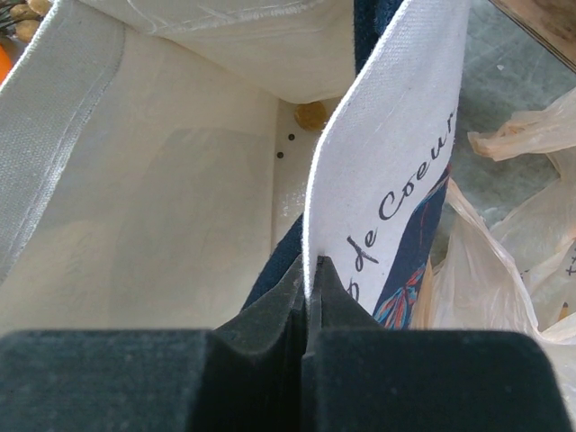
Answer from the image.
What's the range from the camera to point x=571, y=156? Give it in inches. 12.0
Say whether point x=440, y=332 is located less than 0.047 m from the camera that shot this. yes
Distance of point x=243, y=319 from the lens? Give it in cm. 8.7
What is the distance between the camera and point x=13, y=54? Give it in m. 0.357
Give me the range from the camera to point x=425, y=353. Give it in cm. 3.1
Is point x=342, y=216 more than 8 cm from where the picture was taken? yes
